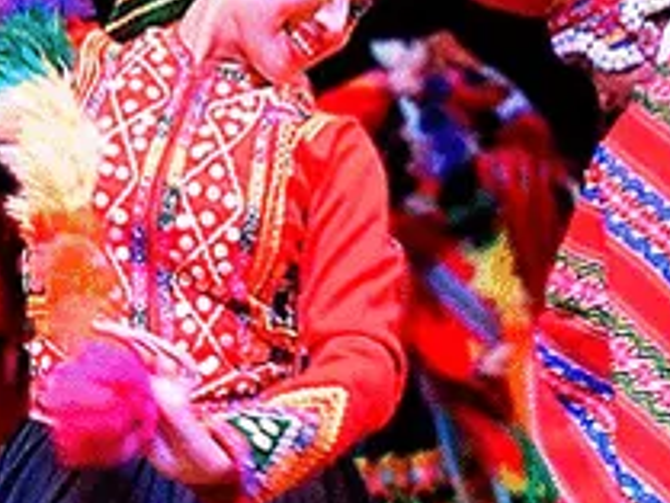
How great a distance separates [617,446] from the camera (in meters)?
2.10

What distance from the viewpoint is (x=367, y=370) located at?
191cm

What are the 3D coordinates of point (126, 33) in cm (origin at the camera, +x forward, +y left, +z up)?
(229, 26, 27)

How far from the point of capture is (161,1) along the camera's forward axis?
228cm

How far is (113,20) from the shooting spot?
7.61 feet

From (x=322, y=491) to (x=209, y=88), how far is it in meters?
0.48

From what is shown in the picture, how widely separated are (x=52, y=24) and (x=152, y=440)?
2.08 ft

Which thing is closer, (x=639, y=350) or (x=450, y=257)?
(x=639, y=350)

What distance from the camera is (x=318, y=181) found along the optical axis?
2074mm

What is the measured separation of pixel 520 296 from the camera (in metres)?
4.60

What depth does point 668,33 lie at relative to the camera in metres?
2.34

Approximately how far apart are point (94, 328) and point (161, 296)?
216 mm

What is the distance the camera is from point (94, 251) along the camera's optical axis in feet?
6.65

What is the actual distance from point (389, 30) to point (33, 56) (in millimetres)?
3892

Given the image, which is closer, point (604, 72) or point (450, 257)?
point (604, 72)

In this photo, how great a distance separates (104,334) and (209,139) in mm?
357

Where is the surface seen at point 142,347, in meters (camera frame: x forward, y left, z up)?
(1.81, 0.19, -0.09)

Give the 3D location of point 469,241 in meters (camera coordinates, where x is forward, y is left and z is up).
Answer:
(4.63, -0.33, 0.02)

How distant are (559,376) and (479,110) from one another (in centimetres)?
261

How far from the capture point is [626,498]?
2085 mm
